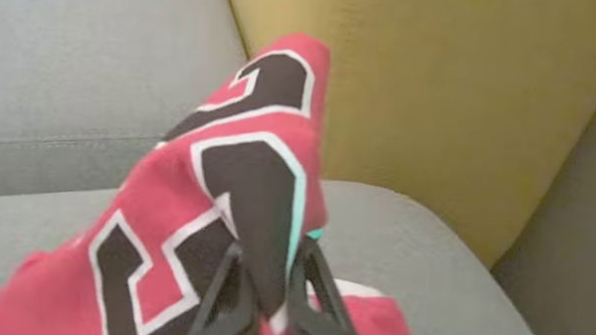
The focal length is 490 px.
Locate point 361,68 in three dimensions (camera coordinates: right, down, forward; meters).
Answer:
(0.052, -0.081, 0.419)

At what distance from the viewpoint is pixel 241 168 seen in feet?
0.315

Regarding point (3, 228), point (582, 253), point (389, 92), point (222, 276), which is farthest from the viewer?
point (582, 253)

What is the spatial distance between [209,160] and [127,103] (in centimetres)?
39.4

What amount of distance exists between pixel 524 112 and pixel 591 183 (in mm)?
124

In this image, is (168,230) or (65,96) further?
(65,96)

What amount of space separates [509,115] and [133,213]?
17.27 inches

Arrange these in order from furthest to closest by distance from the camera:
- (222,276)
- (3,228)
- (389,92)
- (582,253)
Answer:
1. (582,253)
2. (389,92)
3. (3,228)
4. (222,276)

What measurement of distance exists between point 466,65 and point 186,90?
0.852 ft

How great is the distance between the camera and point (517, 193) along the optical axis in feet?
1.803

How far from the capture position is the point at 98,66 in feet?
1.616

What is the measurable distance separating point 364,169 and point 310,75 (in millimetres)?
361

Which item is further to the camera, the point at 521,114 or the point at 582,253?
the point at 582,253

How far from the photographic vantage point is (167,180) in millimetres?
102

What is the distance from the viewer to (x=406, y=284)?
11.84 inches

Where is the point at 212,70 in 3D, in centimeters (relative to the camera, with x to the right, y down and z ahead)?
(-9.3, -10.5, 53.7)

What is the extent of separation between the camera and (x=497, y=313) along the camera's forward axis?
1.003 feet

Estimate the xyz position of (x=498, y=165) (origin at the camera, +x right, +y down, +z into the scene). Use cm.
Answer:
(20.4, -0.1, 51.4)

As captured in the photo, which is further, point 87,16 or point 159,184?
point 87,16

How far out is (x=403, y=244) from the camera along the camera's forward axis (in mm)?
337

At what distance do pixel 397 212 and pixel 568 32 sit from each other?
0.698 ft

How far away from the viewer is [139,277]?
10.6cm

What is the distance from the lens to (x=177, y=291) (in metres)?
0.101
